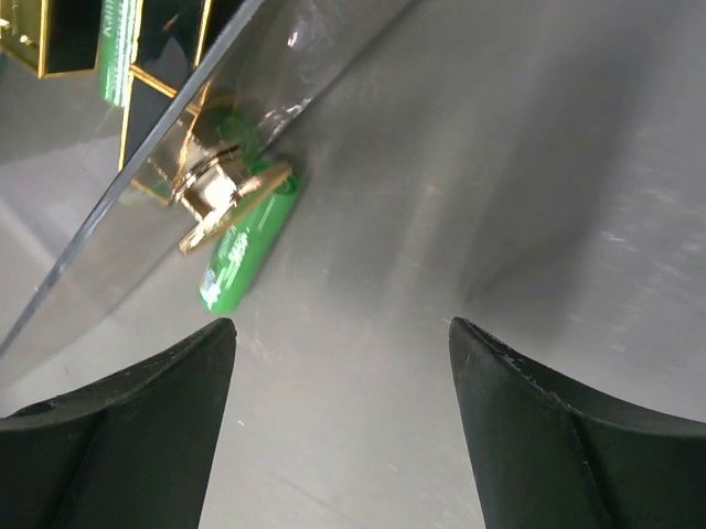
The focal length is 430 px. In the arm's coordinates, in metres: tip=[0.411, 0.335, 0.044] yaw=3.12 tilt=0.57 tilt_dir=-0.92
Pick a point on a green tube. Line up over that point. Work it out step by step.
Green tube: pixel (244, 248)
Going straight down, the gripper lands at: (365, 296)
Gap right in the image ≈ -0.043 m
Gap up in the image ≈ 0.019 m
Image right, in the arm's axes = (cos(yaw), sin(yaw)) = (cos(3.12), sin(3.12)) = (-1.000, 0.022)
Image up, in the arm's axes = (-sin(yaw), cos(yaw)) = (-0.022, -1.000)
Move = gap right * image right + gap up * image up = -0.043 * (-1.000, 0.022) + 0.019 * (-0.022, -1.000) = (0.043, -0.020) m
New position = tip + move = (0.411, 0.335) + (0.043, -0.020) = (0.454, 0.315) m
Distance to move = sqrt(0.043^2 + (-0.020)^2) = 0.047 m
Lined up before the move (within 0.02 m)? 0.047 >= 0.02, so no
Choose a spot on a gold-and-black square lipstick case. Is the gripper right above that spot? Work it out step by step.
Gold-and-black square lipstick case: pixel (50, 35)
Going straight down, the gripper lands at: (365, 296)
Gap right in the image ≈ -0.094 m
Gap up in the image ≈ 0.090 m
Image right, in the arm's axes = (cos(yaw), sin(yaw)) = (cos(3.12), sin(3.12)) = (-1.000, 0.022)
Image up, in the arm's axes = (-sin(yaw), cos(yaw)) = (-0.022, -1.000)
Move = gap right * image right + gap up * image up = -0.094 * (-1.000, 0.022) + 0.090 * (-0.022, -1.000) = (0.092, -0.092) m
New position = tip + move = (0.411, 0.335) + (0.092, -0.092) = (0.503, 0.243) m
Distance to move = sqrt(0.092^2 + (-0.092)^2) = 0.130 m
Lined up (within 0.02 m)? 0.130 >= 0.02, so no
